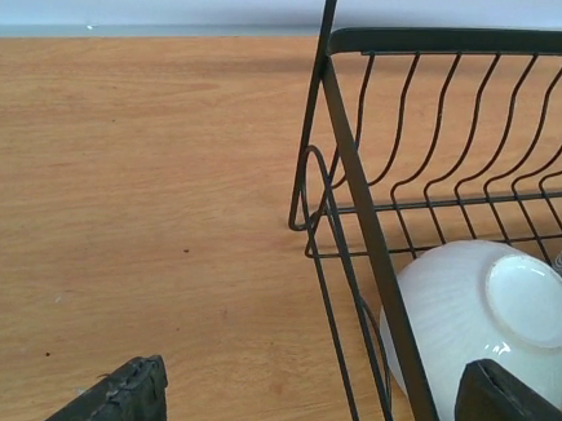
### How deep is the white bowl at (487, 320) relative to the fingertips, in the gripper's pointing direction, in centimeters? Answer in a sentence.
The axial distance from the jaws to the white bowl at (487, 320) is 13 cm.

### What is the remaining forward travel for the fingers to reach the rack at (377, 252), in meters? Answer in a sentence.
For the fingertips to be even with the rack at (377, 252), the arm must advance 0.09 m.

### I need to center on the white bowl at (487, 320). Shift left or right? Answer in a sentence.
For alignment with the white bowl at (487, 320), the direction of travel is right.

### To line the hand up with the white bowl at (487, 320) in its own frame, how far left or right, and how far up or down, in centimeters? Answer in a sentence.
In the gripper frame, pointing the fingers straight at the white bowl at (487, 320) calls for a shift of 9 cm to the right and 9 cm down.

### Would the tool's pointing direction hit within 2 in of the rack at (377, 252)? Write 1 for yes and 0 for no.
1

